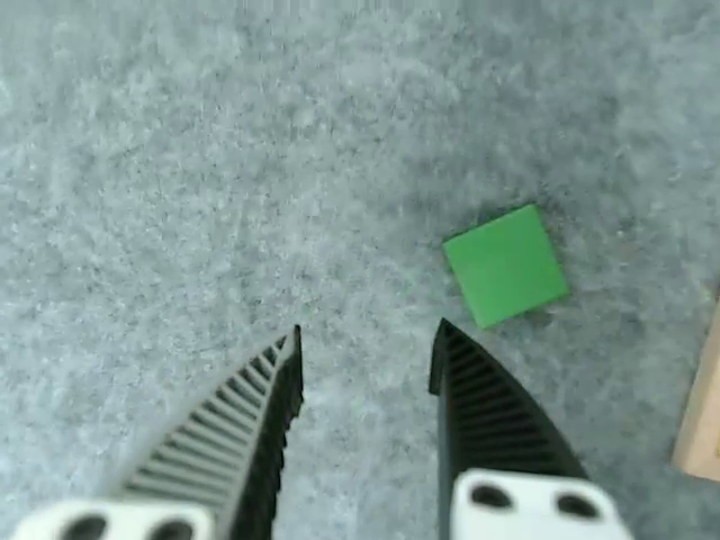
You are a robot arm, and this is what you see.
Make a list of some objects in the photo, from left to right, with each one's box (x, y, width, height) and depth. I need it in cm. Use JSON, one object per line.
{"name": "green cube", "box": [443, 205, 125, 123], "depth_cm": 18.6}
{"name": "light wooden block", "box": [674, 304, 46, 178], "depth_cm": 19.0}

